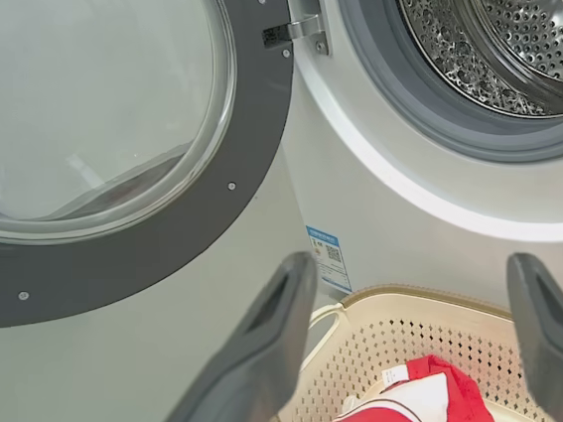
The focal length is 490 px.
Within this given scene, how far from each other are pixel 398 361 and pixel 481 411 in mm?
121

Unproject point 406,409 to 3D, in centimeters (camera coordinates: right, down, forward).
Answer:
(11.0, 17.8, 42.2)

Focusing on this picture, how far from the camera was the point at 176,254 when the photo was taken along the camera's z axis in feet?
1.65

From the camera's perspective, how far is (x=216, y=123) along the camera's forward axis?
479 millimetres

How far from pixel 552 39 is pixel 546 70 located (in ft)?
0.15

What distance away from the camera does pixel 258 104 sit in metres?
0.50

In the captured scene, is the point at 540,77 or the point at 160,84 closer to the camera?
the point at 160,84

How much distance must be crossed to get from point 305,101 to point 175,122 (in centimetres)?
16.9

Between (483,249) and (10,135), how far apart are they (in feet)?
1.37

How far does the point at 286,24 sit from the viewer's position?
1.615 feet

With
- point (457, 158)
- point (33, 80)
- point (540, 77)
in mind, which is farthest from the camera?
point (540, 77)

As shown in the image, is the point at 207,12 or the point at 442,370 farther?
the point at 442,370

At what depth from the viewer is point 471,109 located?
19.11 inches

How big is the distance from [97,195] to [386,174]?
284mm

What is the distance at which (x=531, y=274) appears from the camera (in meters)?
0.08

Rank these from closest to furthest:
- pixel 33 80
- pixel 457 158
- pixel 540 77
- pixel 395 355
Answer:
1. pixel 33 80
2. pixel 457 158
3. pixel 395 355
4. pixel 540 77

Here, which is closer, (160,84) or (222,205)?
(160,84)

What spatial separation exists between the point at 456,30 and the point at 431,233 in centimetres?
36.4

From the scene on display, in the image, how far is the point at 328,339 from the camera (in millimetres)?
531

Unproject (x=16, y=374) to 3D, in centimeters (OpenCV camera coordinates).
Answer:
(-38.8, 24.5, 81.4)

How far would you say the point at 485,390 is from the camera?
529mm

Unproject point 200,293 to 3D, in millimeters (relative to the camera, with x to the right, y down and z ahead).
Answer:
(-132, 139, 869)

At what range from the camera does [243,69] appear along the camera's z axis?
47.7 centimetres
